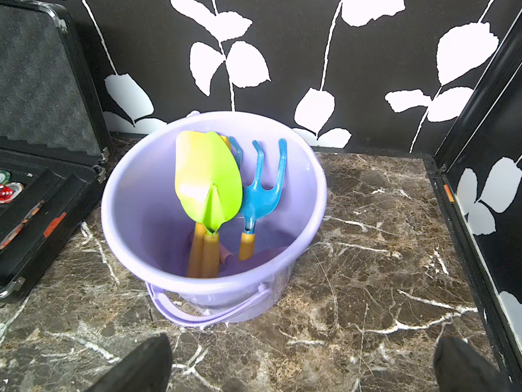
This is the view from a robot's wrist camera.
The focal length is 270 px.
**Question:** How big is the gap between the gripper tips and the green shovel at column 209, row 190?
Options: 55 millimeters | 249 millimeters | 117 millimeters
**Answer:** 249 millimeters

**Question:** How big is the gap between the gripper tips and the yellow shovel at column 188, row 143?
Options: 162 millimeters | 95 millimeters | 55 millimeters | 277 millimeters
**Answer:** 277 millimeters

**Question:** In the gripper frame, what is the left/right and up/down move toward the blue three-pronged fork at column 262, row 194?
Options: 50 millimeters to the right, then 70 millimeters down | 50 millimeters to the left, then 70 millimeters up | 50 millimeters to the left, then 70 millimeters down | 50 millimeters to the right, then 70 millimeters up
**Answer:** 50 millimeters to the left, then 70 millimeters down

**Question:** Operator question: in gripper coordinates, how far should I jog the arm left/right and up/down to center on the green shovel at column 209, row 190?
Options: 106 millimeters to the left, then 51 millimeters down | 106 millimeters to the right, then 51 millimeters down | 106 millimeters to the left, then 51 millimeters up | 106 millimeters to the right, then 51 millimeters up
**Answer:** 106 millimeters to the left, then 51 millimeters down

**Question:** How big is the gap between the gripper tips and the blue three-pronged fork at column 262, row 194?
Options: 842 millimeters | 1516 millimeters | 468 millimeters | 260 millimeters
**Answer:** 260 millimeters

